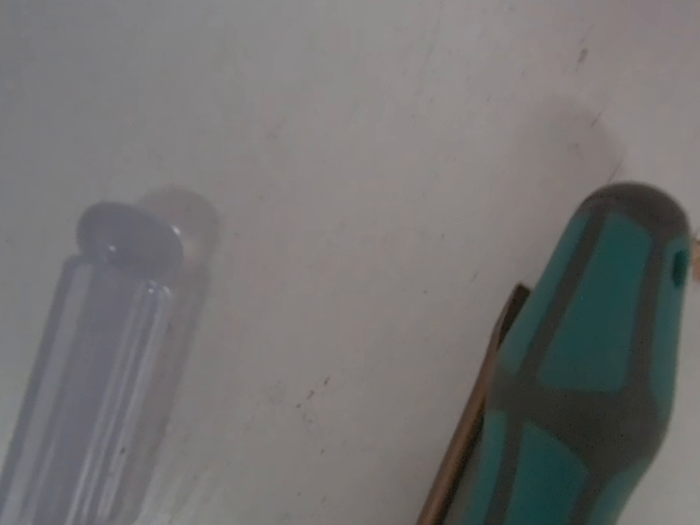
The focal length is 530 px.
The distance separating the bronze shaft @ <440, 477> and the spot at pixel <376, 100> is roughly 3 in.
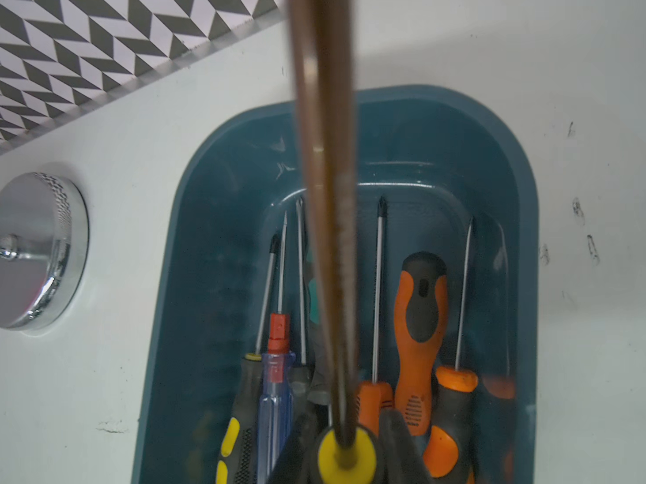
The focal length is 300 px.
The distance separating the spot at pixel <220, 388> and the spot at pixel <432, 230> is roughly 6 in.
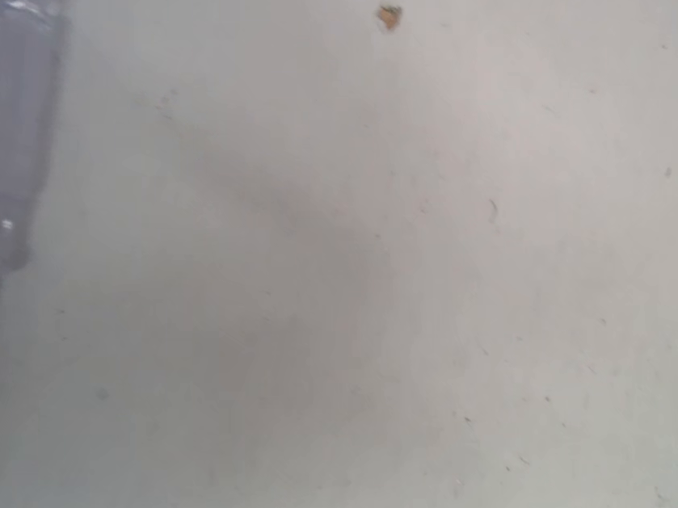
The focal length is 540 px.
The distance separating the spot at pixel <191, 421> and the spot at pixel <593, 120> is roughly 8 in.
